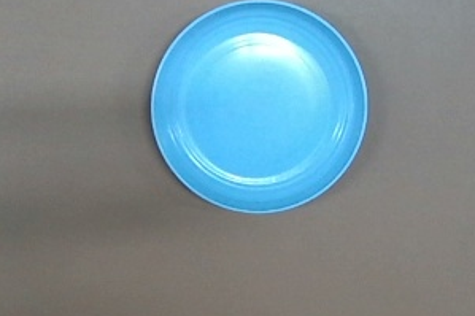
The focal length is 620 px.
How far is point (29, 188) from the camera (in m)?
0.60
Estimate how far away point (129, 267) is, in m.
0.62
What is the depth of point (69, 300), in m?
0.63
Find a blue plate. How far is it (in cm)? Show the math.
Position in the image: (261, 96)
Edge pixels: (151, 106), (366, 106)
Apparent span = 366 - 151 = 215 px
Physical span: about 19.6 cm
Distance from the camera = focal length * physical span / apparent span = 620 * 19.6 / 215 = 56.5 cm
